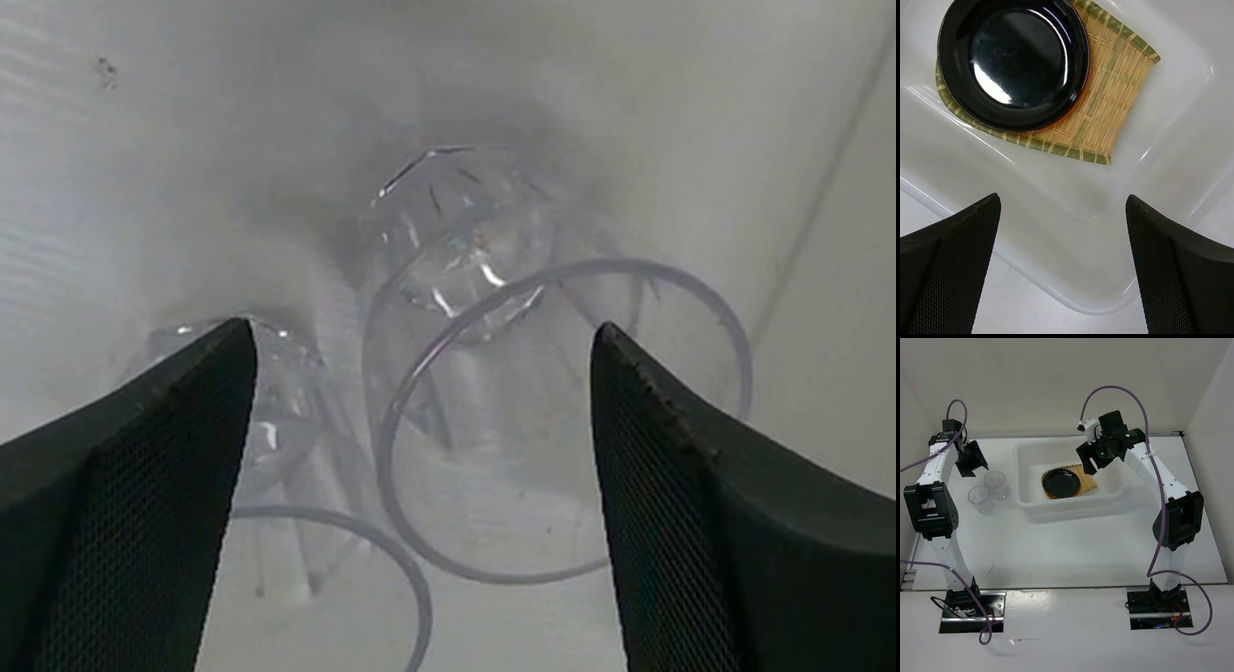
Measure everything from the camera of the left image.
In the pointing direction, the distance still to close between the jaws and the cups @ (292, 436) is 4.8 cm.
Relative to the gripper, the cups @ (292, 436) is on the left.
